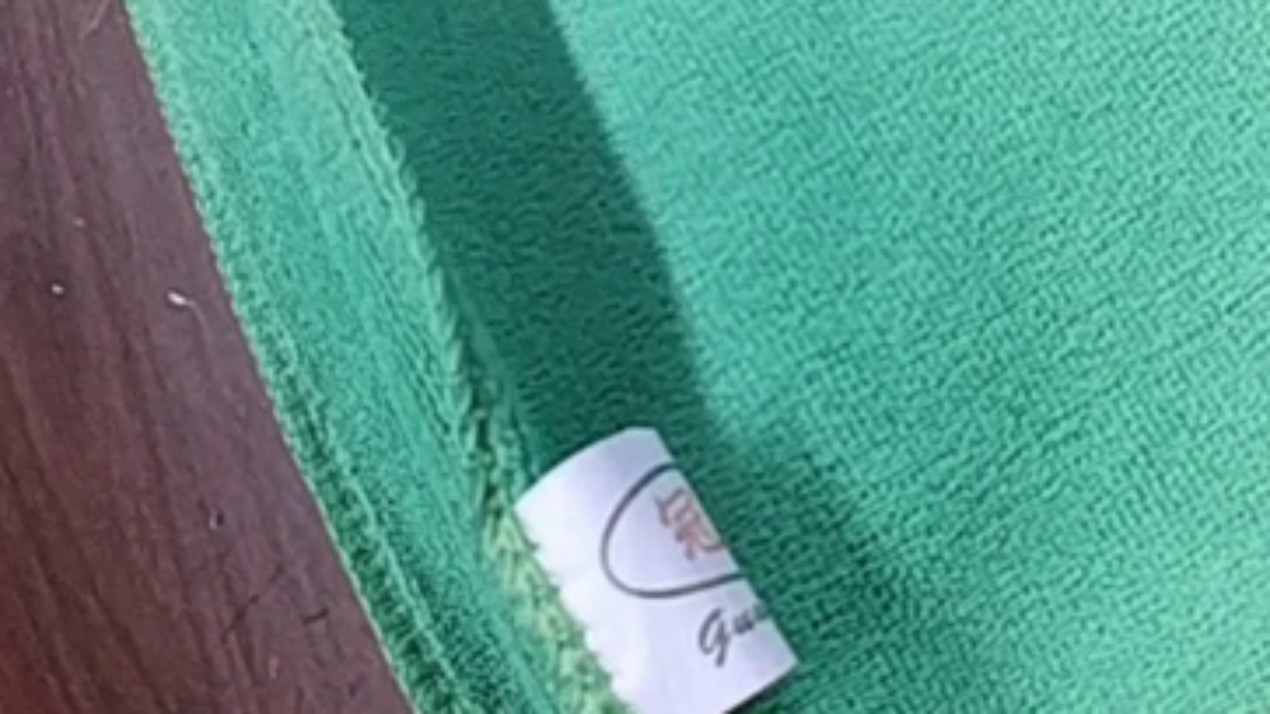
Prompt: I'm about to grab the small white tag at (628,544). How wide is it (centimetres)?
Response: 1.4

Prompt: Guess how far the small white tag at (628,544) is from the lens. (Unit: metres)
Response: 0.103

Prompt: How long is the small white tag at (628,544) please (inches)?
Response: 1.1

